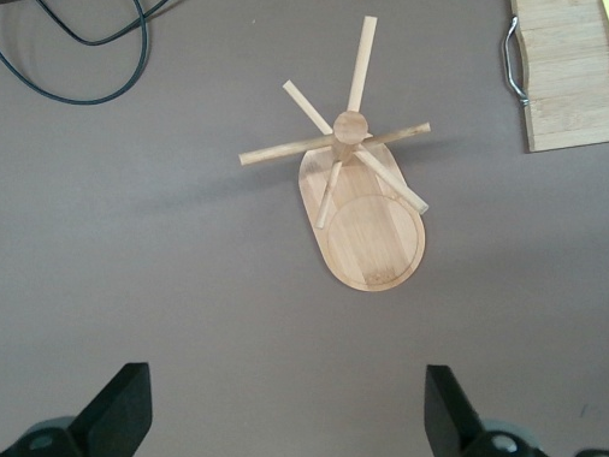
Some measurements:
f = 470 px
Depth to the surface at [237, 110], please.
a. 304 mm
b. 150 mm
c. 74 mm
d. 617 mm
d
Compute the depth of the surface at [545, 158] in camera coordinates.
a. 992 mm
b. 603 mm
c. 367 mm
b
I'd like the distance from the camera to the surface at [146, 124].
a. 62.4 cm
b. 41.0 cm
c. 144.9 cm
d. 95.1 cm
a
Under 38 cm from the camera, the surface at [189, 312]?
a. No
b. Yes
a
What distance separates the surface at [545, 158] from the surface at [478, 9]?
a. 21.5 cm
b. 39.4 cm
a
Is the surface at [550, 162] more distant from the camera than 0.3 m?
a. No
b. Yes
b
